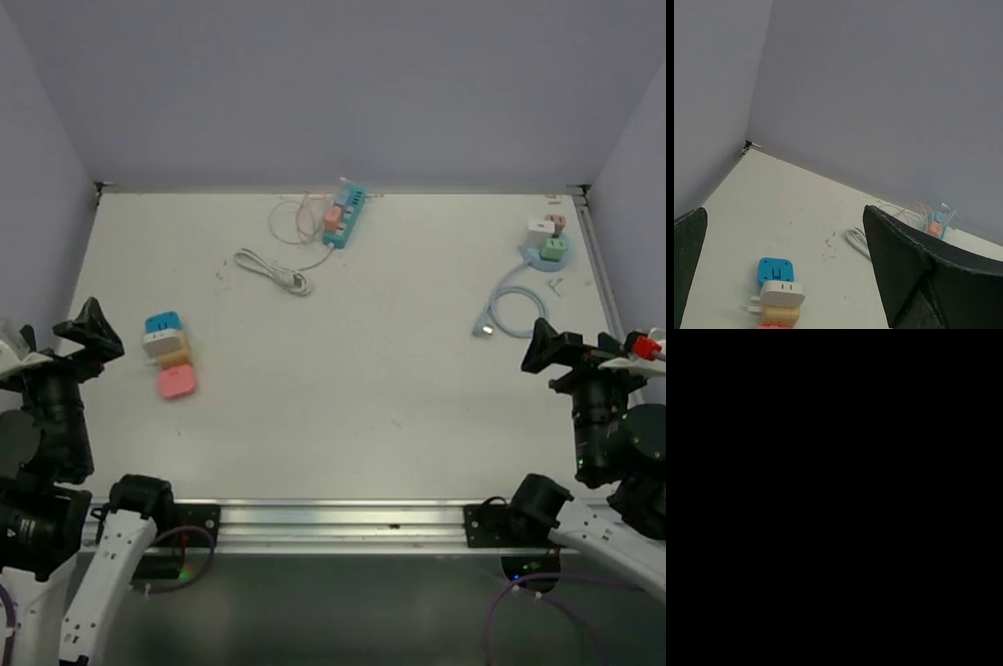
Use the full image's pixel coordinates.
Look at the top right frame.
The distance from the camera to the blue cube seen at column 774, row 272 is 480 millimetres.
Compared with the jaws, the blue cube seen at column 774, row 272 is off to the left.
